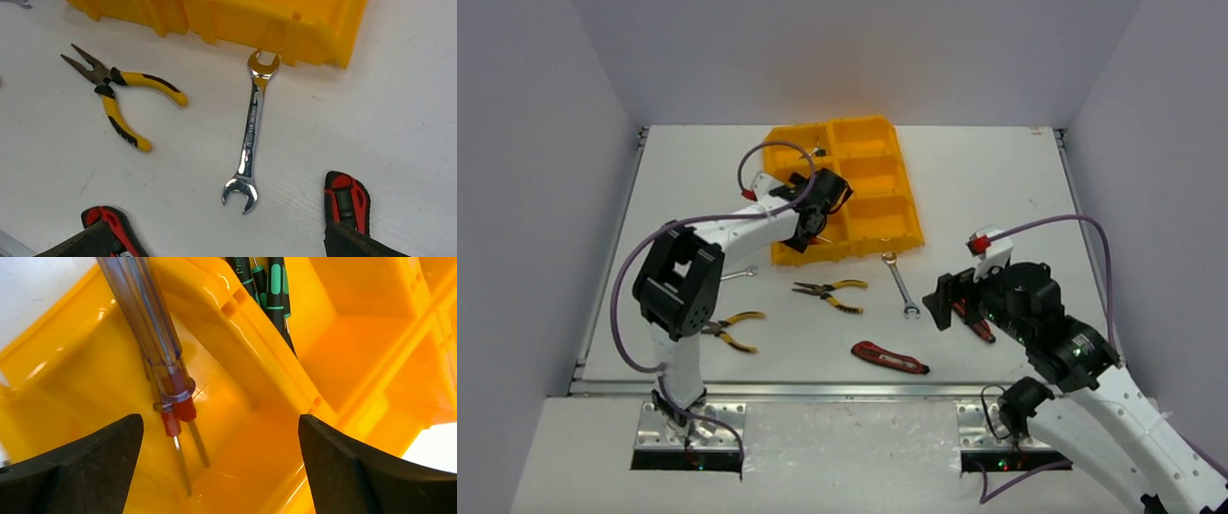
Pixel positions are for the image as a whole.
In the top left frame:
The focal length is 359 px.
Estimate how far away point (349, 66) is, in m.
0.362
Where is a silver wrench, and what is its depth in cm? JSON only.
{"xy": [249, 132], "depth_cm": 35.8}
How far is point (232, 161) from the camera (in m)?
0.356
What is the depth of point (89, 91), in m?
0.397
